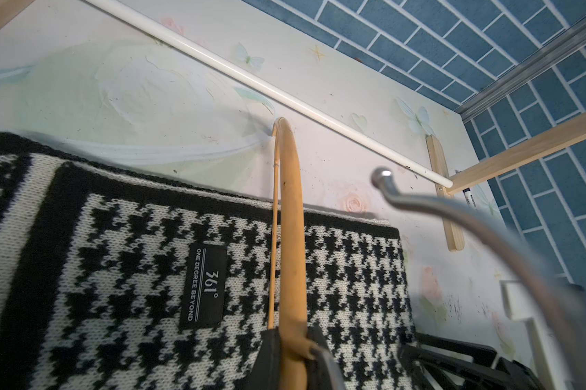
[request] please estimate depth for the little dark label
A) 6 inches
B) 3 inches
[reply] A
[request] More than 3 inches wide: is that true of the little dark label?
A) No
B) Yes
[reply] A
